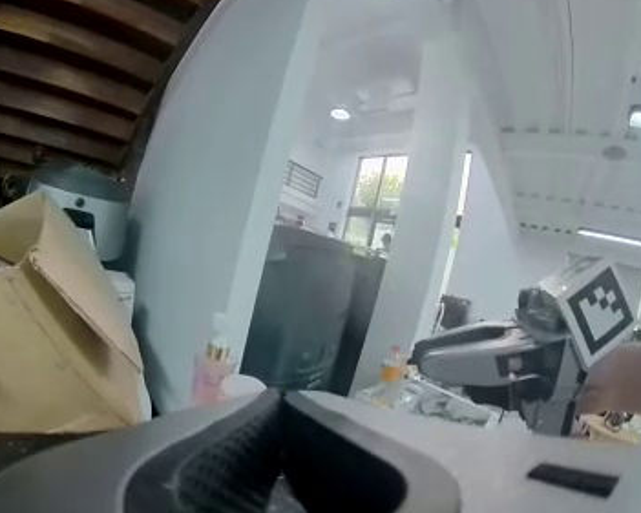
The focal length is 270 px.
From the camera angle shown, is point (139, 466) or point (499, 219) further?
point (499, 219)

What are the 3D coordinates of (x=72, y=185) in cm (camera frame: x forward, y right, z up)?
(93.2, -111.7, 33.6)

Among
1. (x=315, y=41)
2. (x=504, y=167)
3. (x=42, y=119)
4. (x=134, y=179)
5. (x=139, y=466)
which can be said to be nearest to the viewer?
(x=139, y=466)

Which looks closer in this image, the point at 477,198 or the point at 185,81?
the point at 185,81

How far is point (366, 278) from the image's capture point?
142.1 cm

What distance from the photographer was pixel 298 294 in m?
1.034

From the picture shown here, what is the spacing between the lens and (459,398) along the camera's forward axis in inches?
42.69

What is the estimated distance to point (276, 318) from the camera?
3.320ft

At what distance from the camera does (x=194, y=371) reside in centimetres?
40.7

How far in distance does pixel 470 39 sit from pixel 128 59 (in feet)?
7.087

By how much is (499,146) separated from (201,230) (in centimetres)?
313.7

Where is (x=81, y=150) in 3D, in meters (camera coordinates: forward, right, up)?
(1.593, -1.841, 0.854)

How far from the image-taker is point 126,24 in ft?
3.314

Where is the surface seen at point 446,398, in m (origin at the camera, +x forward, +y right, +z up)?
(1.114, 0.576, -0.629)

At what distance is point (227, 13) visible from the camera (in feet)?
4.505

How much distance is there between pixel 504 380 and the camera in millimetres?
196

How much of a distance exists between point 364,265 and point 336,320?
30.7cm

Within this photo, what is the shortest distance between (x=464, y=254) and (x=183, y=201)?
17.487 ft

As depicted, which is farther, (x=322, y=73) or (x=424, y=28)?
(x=322, y=73)

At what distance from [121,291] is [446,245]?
1.451m

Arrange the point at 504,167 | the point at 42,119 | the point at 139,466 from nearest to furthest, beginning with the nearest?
the point at 139,466, the point at 42,119, the point at 504,167

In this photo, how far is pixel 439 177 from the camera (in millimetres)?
1314

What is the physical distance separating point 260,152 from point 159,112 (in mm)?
2084
